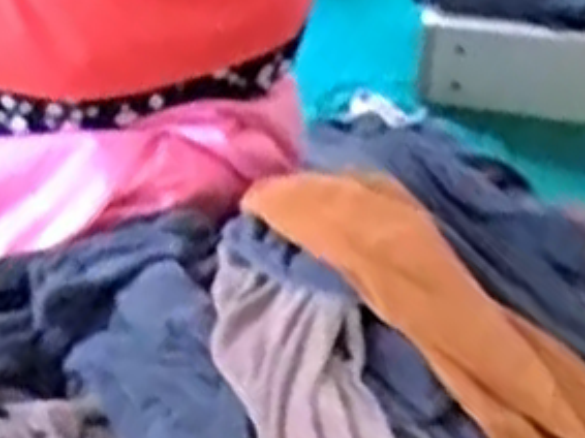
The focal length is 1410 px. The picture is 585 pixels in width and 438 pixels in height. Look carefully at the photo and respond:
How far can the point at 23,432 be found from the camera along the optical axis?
1042mm

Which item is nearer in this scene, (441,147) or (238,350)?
(238,350)

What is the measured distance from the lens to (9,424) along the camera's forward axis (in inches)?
40.96

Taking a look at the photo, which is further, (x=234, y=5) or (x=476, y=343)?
(x=234, y=5)

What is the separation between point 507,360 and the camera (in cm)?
100.0

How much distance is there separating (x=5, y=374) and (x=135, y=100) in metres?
0.28

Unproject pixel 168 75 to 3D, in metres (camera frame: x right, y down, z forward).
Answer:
(-0.110, -0.128, 1.249)

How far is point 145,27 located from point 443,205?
305 mm

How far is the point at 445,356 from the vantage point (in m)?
1.01

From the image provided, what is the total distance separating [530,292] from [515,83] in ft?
2.43

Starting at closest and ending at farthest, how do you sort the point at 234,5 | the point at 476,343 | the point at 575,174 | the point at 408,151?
the point at 476,343
the point at 408,151
the point at 234,5
the point at 575,174

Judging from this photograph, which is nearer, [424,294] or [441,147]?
[424,294]

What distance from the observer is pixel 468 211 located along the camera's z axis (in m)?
1.10

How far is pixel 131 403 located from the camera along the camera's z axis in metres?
1.04

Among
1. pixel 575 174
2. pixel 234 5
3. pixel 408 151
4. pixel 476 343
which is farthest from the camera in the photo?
pixel 575 174

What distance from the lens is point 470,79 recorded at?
1796mm

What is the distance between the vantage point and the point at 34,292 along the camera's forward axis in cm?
115.1

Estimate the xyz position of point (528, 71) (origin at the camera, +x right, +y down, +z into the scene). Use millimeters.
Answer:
(291, -184, 1783)

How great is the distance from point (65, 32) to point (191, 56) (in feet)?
0.42

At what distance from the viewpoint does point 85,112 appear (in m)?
1.23

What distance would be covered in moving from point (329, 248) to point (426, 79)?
0.76 metres

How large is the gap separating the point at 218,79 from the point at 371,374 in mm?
410

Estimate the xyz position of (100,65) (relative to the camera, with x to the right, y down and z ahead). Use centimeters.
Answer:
(-16.4, -13.1, 118.8)
